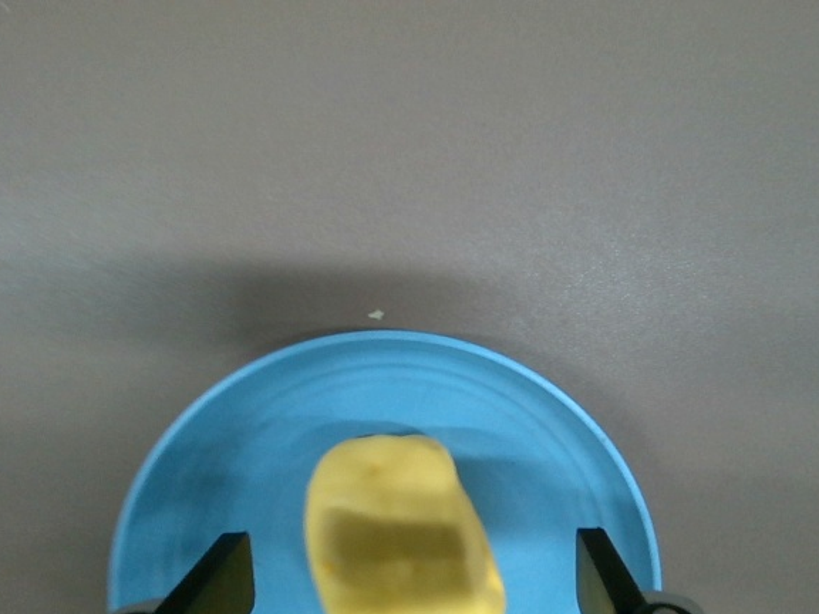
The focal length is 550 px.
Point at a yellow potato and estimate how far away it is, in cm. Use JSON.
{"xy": [405, 572], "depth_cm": 19.1}
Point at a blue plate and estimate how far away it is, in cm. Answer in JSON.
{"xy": [543, 475], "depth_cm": 21.3}
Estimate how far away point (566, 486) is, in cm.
21.2
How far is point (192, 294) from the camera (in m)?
0.209
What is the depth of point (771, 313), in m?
0.214
